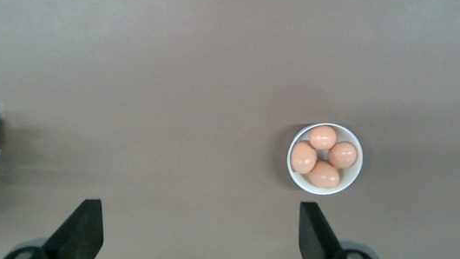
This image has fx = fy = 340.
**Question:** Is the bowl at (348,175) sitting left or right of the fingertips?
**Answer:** right

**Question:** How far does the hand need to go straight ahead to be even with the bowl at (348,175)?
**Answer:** 0.367 m

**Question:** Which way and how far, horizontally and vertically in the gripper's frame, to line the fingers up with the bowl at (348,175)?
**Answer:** 0.214 m to the right / 0.129 m down

